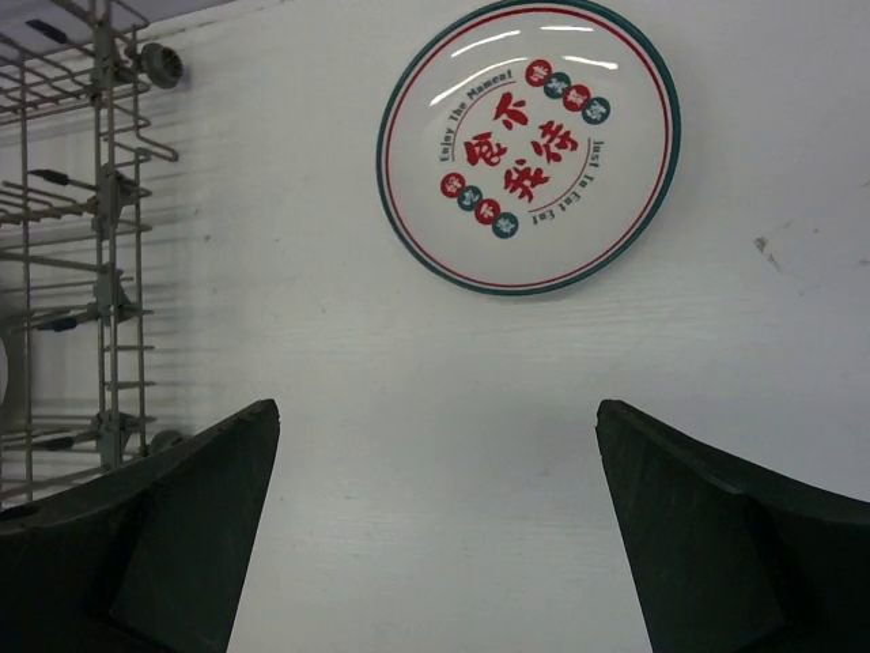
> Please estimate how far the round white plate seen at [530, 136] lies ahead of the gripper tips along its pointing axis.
about 27.0 centimetres
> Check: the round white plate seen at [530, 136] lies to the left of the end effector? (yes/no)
no
